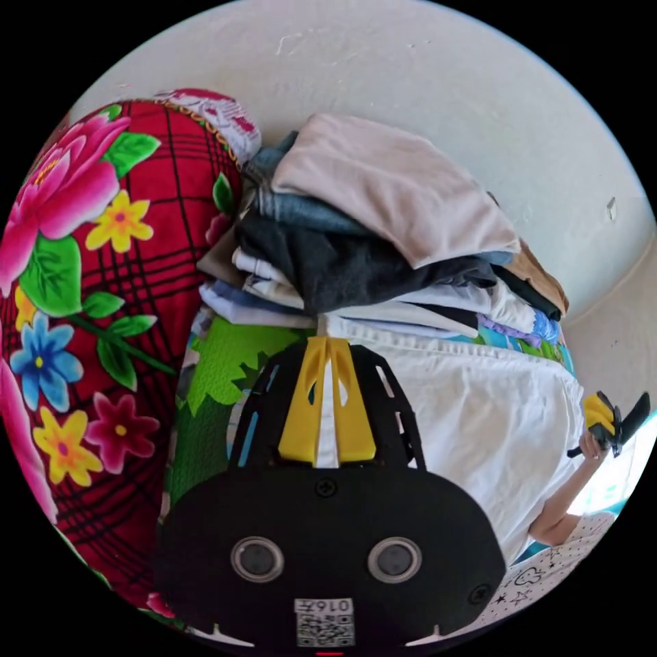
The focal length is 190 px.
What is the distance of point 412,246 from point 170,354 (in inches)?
12.01

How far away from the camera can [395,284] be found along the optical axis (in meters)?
0.228

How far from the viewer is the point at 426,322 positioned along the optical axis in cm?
29.0

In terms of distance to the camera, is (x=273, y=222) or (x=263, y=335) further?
(x=263, y=335)

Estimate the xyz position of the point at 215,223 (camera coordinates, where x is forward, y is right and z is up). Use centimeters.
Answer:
(24.6, -18.7, 18.0)

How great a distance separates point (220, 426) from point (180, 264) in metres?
0.221

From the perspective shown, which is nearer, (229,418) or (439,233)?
(439,233)

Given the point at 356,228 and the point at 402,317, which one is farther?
the point at 402,317

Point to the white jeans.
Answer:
(479, 417)

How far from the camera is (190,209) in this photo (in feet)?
0.645

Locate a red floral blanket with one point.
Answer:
(82, 287)

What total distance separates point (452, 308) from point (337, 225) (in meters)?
0.236

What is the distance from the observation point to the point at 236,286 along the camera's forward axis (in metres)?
0.248

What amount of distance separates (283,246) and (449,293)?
0.259m

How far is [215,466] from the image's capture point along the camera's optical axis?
0.627 ft

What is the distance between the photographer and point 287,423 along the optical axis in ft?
0.230

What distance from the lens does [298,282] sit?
211 millimetres

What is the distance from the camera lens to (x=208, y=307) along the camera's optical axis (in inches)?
11.43

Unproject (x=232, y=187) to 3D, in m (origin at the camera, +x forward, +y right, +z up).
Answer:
(0.272, -0.188, 0.280)

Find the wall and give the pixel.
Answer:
(479, 89)
